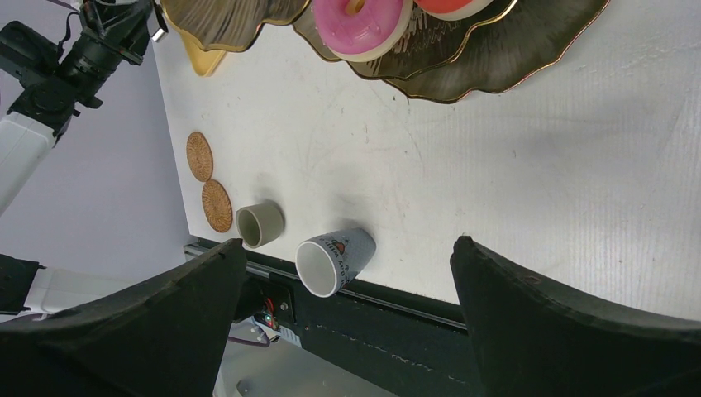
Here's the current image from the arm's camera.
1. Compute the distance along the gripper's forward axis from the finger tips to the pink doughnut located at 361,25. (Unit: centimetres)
14.5 cm.
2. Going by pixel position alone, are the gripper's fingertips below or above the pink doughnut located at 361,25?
Below.
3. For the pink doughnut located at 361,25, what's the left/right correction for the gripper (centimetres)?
0.8 cm to the right.
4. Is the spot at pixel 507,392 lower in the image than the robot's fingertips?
Yes.
